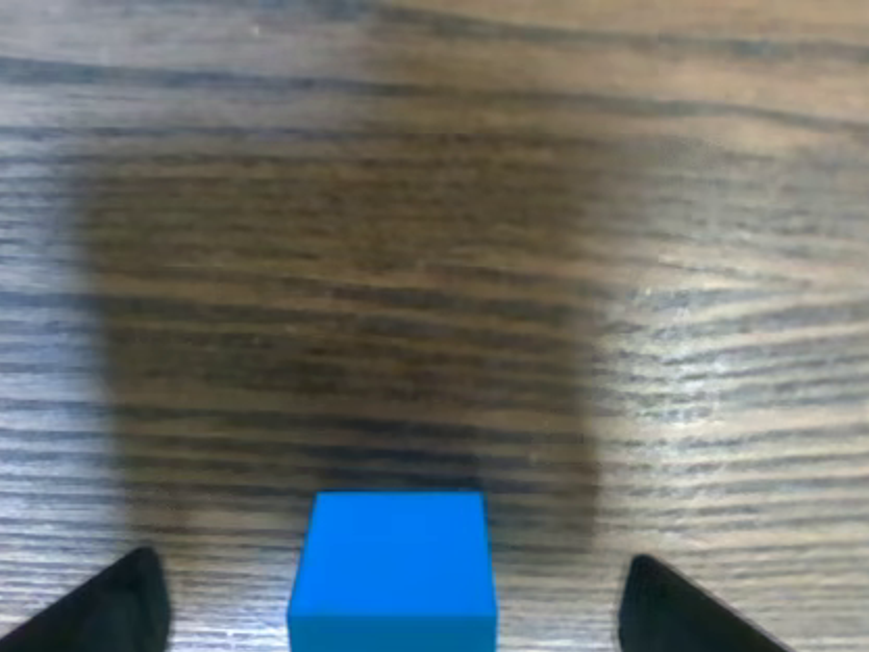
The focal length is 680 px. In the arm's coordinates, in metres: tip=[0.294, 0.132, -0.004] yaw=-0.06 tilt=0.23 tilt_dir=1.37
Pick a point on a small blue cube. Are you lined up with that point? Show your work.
Small blue cube: pixel (394, 607)
Going straight down, the gripper lands at: (395, 584)
Gap right in the picture ≈ 0.001 m
Gap up in the picture ≈ 0.008 m (as if seen from straight overhead; perspective puts the point's pixel below the landing spot)
Picture right, in the arm's axes = (cos(yaw), sin(yaw)) = (cos(-0.06), sin(-0.06)) = (0.998, -0.060)
Picture up, in the arm's axes = (-sin(yaw), cos(yaw)) = (0.060, 0.998)
Move = gap right × picture right + gap up × picture up = 0.001 × (0.998, -0.060) + 0.008 × (0.060, 0.998) = (0.001, 0.008) m
Goal = tip + move = (0.294, 0.132) + (0.001, 0.008) = (0.295, 0.140) m
Distance to move = √(0.001² + 0.008²) = 0.008 m
Lined up (within 0.02 m)? 0.008 < 0.02, so yes
